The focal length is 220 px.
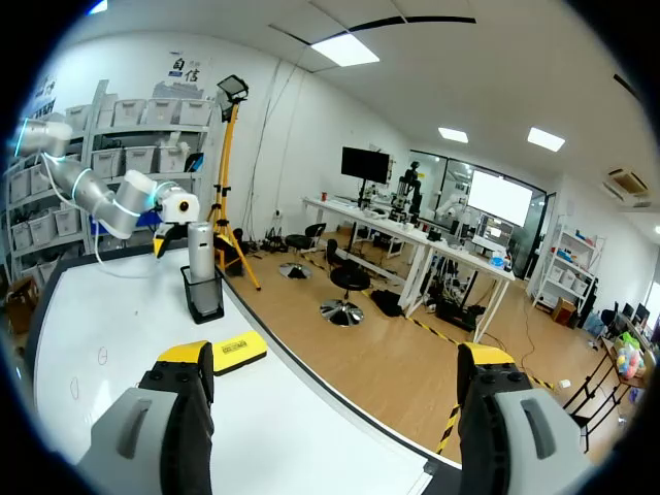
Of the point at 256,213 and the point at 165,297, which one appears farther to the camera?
the point at 256,213

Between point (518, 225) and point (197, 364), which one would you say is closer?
point (197, 364)

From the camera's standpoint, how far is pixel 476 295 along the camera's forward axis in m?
2.74

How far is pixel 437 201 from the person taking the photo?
521.6 cm

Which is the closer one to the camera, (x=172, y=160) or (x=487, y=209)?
(x=172, y=160)

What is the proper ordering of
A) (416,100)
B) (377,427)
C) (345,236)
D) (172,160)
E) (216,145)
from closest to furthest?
1. (377,427)
2. (172,160)
3. (216,145)
4. (416,100)
5. (345,236)

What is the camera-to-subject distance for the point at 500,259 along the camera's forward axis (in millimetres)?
1345

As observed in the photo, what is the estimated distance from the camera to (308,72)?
243.3 cm

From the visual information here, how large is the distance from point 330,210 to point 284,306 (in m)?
1.12

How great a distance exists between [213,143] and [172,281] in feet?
6.88

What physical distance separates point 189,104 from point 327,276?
2.24 m

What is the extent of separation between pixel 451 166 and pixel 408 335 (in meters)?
4.94

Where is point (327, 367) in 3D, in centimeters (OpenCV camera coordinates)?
(-5.2, 72.5, 123.4)

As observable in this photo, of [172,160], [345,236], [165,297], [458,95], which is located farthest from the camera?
[345,236]

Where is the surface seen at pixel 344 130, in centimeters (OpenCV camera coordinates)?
(16.4, -215.0, 340.9)

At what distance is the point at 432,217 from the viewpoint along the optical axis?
3.10 meters

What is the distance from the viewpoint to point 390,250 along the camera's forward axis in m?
3.33

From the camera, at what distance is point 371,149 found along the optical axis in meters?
4.11

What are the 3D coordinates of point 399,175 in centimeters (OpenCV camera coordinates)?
(167.4, -200.3, 528.0)

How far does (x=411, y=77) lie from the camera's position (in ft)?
7.01

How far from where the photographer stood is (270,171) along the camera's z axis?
8.781 ft

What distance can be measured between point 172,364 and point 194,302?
0.34 m

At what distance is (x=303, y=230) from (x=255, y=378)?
129.12 inches
